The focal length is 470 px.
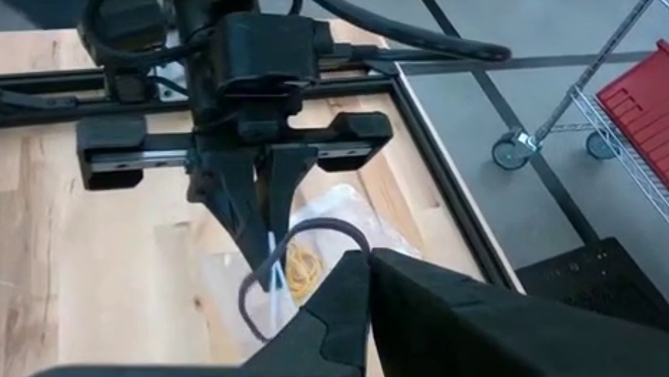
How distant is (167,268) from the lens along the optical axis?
481mm

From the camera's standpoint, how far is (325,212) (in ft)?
1.835

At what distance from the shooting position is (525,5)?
2.449 m

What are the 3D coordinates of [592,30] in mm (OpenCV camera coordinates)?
(1324, -812, 2412)

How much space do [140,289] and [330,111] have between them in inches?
13.74

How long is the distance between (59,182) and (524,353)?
1.885 ft

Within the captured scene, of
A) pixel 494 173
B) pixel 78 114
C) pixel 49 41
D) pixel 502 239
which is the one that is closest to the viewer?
pixel 78 114

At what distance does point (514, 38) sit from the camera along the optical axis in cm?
223.1

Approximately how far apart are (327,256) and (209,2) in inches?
12.76

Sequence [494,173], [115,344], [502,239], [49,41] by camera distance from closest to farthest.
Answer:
1. [115,344]
2. [49,41]
3. [502,239]
4. [494,173]

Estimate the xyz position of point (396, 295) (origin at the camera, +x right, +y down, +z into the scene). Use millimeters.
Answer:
(11, 18, 80)

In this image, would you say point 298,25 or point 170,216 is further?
point 170,216

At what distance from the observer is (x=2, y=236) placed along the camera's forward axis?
1.533 feet

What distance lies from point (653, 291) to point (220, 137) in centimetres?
80.1

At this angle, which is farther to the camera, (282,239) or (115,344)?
(115,344)

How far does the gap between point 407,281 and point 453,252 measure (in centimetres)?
50.2

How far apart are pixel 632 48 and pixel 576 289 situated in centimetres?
205.6

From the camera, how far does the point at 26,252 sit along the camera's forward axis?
46.3 centimetres

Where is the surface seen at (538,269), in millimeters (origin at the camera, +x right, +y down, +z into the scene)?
(325, 129, 750)

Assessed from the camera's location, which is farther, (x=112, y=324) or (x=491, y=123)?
(x=491, y=123)

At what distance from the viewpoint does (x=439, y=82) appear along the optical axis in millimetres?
1914

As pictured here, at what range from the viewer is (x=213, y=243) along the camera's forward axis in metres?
0.508

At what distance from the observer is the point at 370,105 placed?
2.255ft
